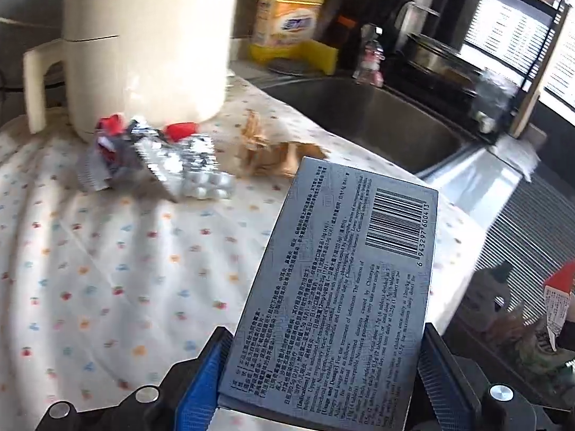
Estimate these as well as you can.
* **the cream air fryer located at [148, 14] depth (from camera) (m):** 0.216
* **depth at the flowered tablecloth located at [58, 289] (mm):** 185
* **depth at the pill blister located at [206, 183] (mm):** 266
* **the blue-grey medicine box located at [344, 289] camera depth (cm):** 11.0
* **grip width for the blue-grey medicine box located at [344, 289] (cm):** 6.1
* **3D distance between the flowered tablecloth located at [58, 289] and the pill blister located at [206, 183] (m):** 0.155
